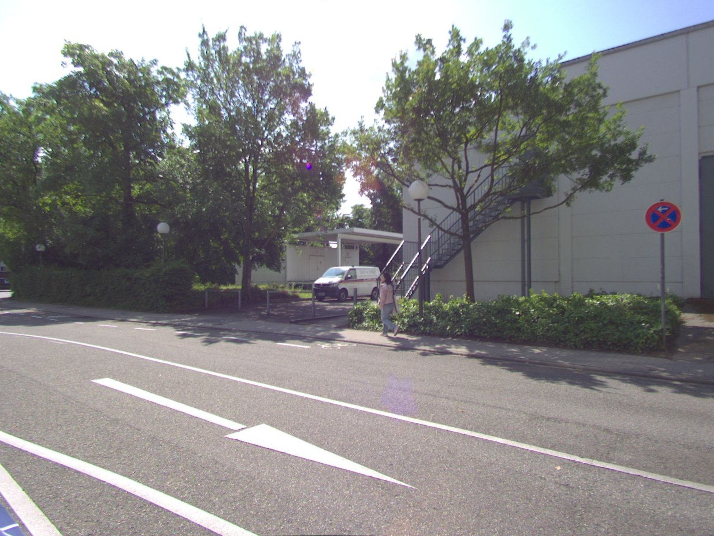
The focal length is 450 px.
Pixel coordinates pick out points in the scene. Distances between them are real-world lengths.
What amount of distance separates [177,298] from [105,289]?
5.99 meters

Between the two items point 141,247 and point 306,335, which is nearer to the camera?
point 306,335

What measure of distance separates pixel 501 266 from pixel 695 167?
6.37 m

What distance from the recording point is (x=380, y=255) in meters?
54.5

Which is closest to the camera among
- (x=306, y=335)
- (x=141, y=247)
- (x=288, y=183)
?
(x=306, y=335)

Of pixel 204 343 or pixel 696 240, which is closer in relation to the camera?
pixel 204 343

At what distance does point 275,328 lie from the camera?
43.2 feet

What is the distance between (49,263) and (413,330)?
32288mm

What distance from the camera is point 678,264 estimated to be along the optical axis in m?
14.2

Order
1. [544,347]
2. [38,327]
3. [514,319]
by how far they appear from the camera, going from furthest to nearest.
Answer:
[38,327] → [514,319] → [544,347]

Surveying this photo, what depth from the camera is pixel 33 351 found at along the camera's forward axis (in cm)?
902

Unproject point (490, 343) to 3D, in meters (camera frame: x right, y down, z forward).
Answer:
(2.94, 1.63, 10.12)

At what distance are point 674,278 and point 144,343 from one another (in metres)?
15.3

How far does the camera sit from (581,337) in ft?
30.8

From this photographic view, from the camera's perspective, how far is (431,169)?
15.5 metres

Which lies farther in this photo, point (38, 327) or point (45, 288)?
point (45, 288)

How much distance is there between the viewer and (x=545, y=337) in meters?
9.74

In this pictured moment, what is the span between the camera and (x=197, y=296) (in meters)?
22.1

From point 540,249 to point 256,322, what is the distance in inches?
409

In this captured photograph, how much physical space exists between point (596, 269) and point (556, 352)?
7.95 m

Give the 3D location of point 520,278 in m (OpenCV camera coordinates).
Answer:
(6.00, 0.39, 16.88)

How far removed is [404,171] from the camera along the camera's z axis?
1468cm

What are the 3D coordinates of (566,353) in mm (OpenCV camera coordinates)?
(4018, 1600, 8883)
